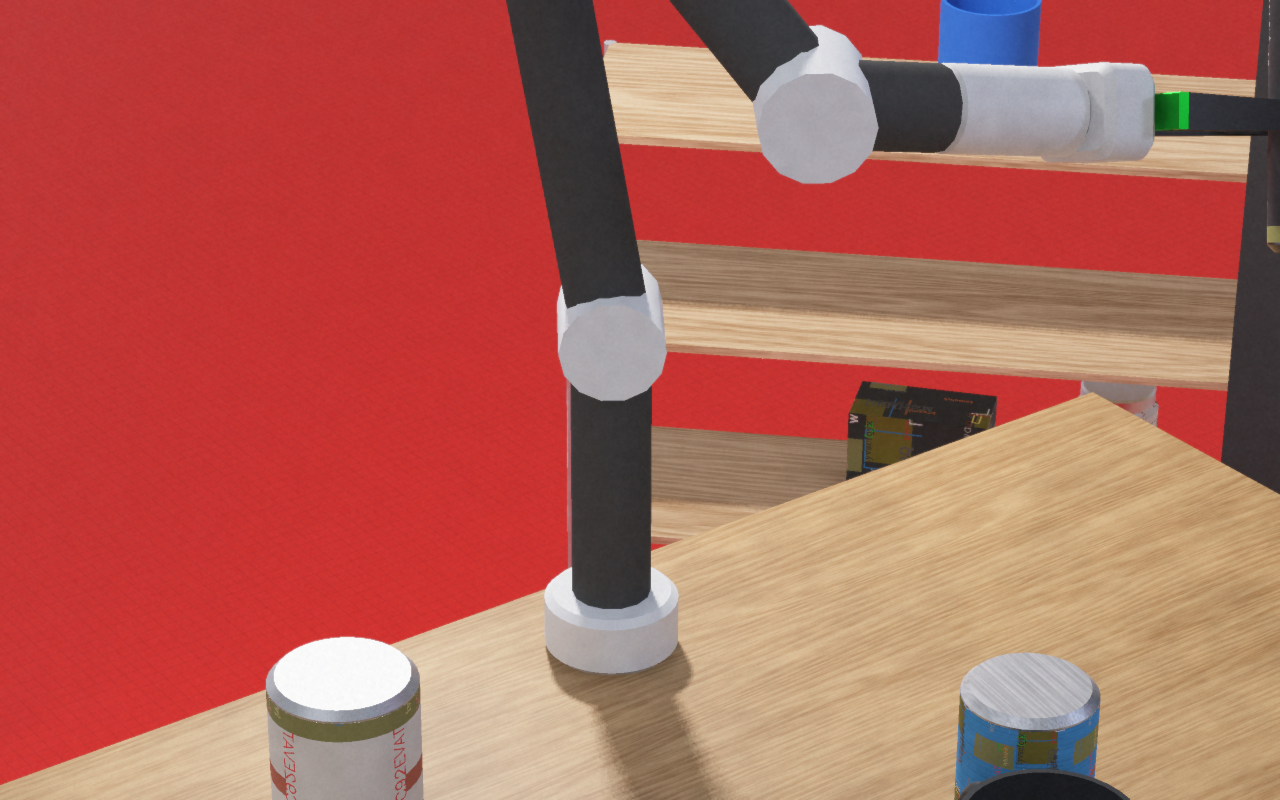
the surface at (x=127, y=478) to the surface at (x=822, y=27) straight line: 246 centimetres.
the surface at (x=626, y=536)-to-surface at (x=127, y=478) depth gap: 213 centimetres.
farther target (the surface at (x=22, y=241), the surface at (x=1062, y=76)): The surface at (x=22, y=241).
the surface at (x=822, y=27) camera depth: 162 centimetres.
the surface at (x=100, y=221) distance from lens: 460 centimetres.
true distance the surface at (x=100, y=221) to the surface at (x=22, y=241): 11 centimetres.
direct distance the surface at (x=1062, y=76)–the surface at (x=626, y=536): 36 centimetres.
